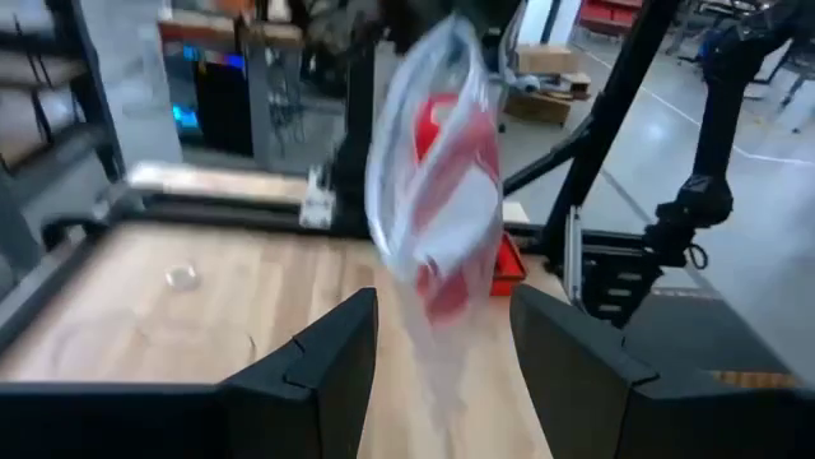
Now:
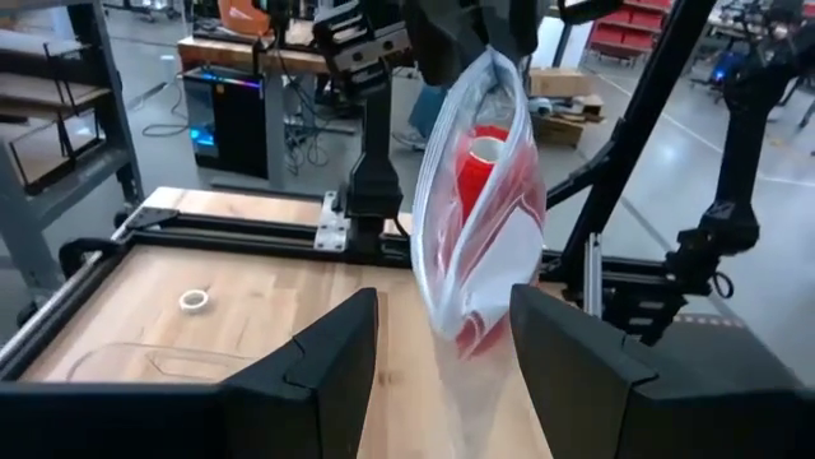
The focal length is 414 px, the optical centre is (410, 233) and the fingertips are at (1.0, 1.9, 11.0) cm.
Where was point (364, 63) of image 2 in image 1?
[338, 33]
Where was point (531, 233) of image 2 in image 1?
[486, 189]
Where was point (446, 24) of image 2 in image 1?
out of view
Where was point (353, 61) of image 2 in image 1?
[326, 31]
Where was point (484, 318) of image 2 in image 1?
[439, 264]
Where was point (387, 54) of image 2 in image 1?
[360, 24]
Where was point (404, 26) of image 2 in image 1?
out of view
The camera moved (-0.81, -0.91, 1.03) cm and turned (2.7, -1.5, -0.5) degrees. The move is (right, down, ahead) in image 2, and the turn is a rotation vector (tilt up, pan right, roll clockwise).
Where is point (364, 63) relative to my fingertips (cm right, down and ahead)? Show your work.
In image 1: (338, 33)
Lens distortion: small, but the parallax is too slight for a reliable depth
Estimated depth ≈ 25.6 cm
Right of the camera = (x − centre x) × depth ÷ focal length = (364 − 410) × 25.6 ÷ 414 = -2.8 cm
Down from the camera = (y − centre y) × depth ÷ focal length = (63 − 233) × 25.6 ÷ 414 = -10.5 cm
Offset = (right, down, depth) − fingertips = (-2.8, -10.5, 25.6) − (1.0, 1.9, 11.0) = (-3.8, -12.4, 14.6) cm
Between the fingers? no
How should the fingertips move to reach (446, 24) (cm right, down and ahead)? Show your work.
In image 1: out of view, so can't triangulate
Estimated depth ≈ 21.2 cm
Right of the camera = (x − centre x) × depth ÷ focal length = (446 − 410) × 21.2 ÷ 414 = 1.8 cm
Down from the camera = (y − centre y) × depth ÷ focal length = (24 − 233) × 21.2 ÷ 414 = -10.7 cm
Offset = (right, down, depth) − fingertips = (1.8, -10.7, 21.2) − (1.0, 1.9, 11.0) = (0.8, -12.6, 10.2) cm
Between the fingers? no
